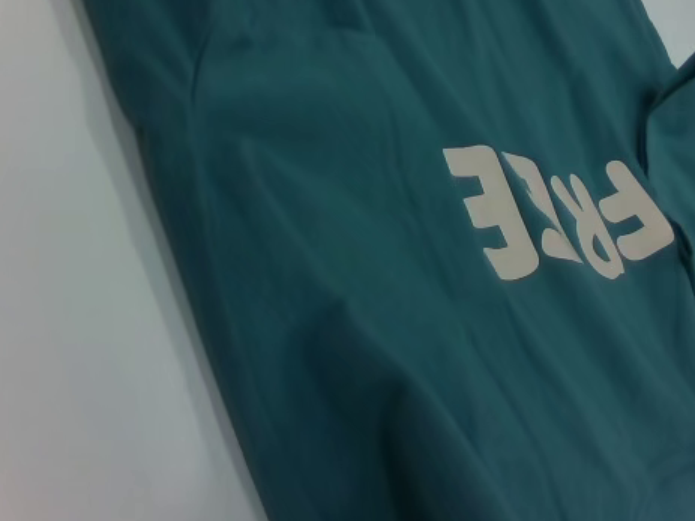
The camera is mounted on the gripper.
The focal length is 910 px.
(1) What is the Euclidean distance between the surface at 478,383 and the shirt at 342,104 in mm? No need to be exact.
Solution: 101
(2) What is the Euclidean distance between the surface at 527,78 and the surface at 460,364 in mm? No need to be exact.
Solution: 197
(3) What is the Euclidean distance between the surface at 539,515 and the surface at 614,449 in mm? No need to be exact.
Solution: 58
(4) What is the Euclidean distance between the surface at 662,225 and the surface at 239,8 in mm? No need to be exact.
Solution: 247
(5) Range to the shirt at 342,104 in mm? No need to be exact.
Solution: 302
